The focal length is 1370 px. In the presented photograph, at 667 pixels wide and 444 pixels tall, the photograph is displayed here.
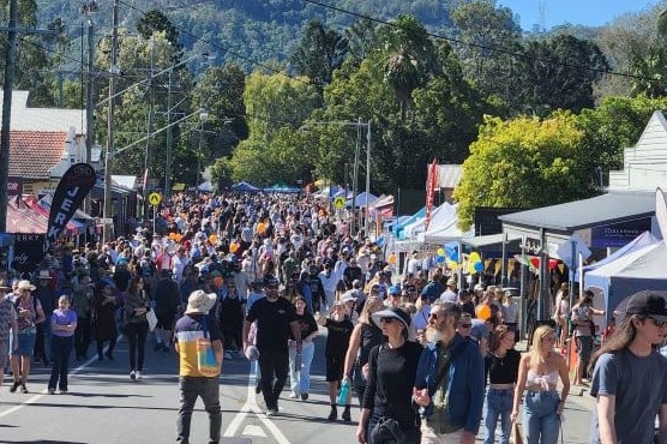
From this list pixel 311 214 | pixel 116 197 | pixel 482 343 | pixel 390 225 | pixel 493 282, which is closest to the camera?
pixel 482 343

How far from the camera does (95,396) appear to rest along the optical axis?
19.1 meters

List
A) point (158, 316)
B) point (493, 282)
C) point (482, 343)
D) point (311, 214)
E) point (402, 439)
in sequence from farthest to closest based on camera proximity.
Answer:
point (311, 214) → point (493, 282) → point (158, 316) → point (482, 343) → point (402, 439)

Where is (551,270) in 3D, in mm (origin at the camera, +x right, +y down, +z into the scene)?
(5486, 1224, 34459)

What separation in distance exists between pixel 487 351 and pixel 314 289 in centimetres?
1710

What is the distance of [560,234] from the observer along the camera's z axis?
27562 mm

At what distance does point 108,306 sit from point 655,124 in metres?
21.9

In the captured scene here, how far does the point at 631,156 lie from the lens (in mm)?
41298

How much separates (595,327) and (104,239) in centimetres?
2548

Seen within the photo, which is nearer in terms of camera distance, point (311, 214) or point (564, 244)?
point (564, 244)

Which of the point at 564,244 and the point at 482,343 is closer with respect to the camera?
the point at 482,343

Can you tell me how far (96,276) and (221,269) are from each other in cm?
375

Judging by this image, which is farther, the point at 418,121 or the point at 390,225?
the point at 418,121

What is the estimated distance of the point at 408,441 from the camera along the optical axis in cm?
900

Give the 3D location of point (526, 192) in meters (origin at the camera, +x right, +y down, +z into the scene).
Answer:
(6.37, -0.97, 45.23)

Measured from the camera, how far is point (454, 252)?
37.9m

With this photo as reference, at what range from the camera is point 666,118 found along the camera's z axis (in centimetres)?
4198

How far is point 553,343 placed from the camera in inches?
469

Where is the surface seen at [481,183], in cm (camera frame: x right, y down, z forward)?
(488, -128, 4502)

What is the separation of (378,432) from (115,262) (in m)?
27.7

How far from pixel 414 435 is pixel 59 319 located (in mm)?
10901

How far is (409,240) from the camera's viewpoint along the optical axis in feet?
147

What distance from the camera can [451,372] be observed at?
878 cm
